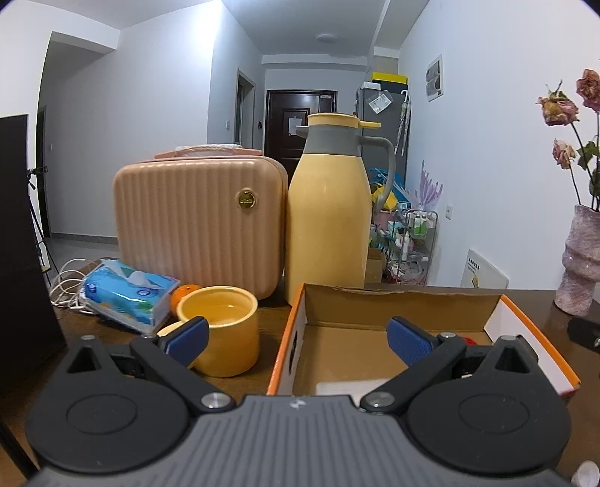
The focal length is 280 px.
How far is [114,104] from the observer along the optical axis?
2335 millimetres

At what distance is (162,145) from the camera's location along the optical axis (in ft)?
8.046

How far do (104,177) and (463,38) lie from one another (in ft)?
11.968

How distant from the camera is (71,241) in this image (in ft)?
9.480

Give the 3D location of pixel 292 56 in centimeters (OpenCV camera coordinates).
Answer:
(-10.3, -311.2, 372.1)

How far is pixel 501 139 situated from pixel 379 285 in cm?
111.6

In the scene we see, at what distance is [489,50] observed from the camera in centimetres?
92.5

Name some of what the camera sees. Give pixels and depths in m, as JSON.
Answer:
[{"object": "peach ribbed case", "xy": [199, 225], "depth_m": 0.413}, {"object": "yellow mug", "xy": [221, 330], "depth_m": 0.275}, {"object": "blue tissue pack", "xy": [128, 296], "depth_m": 0.335}, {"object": "open cardboard box", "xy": [398, 300], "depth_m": 0.383}, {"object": "yellow thermos jug", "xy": [330, 225], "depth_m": 0.406}]

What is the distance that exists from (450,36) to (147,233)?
218.4 centimetres

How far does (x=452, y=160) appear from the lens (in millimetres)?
1605

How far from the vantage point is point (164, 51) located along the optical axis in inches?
83.61

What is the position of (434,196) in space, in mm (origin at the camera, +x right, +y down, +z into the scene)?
(1039, -414, 1958)

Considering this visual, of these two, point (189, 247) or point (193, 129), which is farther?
point (193, 129)

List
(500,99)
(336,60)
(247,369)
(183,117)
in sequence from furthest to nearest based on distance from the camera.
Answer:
(336,60), (183,117), (500,99), (247,369)

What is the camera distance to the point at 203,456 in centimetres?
4.0

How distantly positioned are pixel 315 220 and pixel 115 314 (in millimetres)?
329

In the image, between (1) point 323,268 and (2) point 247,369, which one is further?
(1) point 323,268

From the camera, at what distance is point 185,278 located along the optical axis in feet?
1.460
